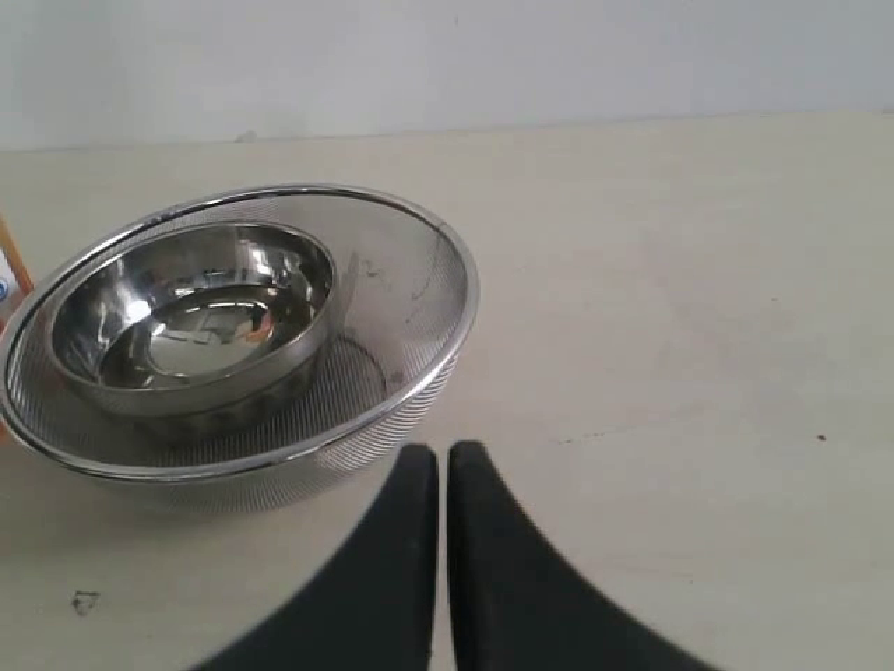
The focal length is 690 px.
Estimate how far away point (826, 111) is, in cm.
64.8
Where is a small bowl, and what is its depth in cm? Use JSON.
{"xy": [200, 327], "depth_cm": 36.9}
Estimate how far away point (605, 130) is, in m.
0.646
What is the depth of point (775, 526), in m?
0.298
